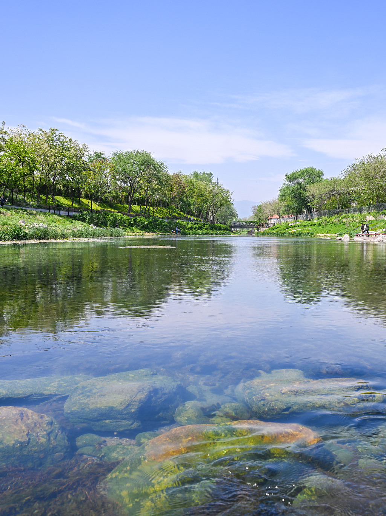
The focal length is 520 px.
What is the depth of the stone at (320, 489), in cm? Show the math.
Edges: (295, 496), (344, 484)
Physical span ≈ 15.9 cm
Span in pixels = √((344 - 295)² + (496 - 484)²) = 50 px
Depth = focal length × physical span / span in pixels = 520 × 15.9 / 50 = 165.4 cm
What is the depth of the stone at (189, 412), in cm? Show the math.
Edges: (174, 417), (207, 417)
Physical span ≈ 15.5 cm
Span in pixels = 207 - 174 = 33 px
Depth = focal length × physical span / span in pixels = 520 × 15.5 / 33 = 244.2 cm
